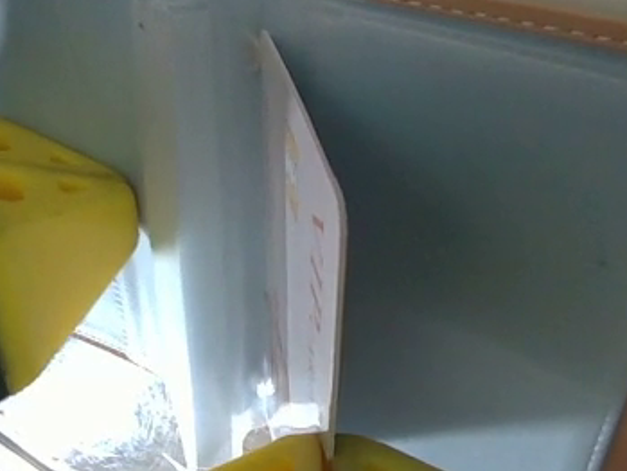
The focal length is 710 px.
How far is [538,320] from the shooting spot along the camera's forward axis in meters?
0.11

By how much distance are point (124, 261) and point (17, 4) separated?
5.4cm

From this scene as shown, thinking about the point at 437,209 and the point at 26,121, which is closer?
the point at 437,209

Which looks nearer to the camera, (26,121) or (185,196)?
(185,196)

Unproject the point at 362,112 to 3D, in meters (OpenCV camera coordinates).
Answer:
(0.007, -0.018, 0.105)

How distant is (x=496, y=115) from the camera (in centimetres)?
9.4

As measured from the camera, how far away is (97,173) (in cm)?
13.7

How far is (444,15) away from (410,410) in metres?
0.07

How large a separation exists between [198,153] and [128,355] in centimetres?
7.9

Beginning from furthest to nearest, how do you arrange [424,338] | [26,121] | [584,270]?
[26,121]
[424,338]
[584,270]

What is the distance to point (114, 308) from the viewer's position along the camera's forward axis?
17.0 cm

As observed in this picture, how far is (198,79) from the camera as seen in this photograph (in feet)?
0.37

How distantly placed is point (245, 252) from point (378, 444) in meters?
0.05

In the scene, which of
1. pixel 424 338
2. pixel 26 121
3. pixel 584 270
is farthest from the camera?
pixel 26 121

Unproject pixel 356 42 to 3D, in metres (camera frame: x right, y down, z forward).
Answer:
(0.006, -0.027, 0.100)

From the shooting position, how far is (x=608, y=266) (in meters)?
0.10

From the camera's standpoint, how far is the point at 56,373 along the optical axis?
0.685 feet

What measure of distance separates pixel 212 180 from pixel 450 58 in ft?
0.16

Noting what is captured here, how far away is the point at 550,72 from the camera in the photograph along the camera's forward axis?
0.09 m

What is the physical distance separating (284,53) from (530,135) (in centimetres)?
3.9

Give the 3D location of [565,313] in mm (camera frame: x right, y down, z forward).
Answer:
(37, 11, 103)

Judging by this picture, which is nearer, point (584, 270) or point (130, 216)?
point (584, 270)

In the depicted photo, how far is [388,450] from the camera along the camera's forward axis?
0.09 meters
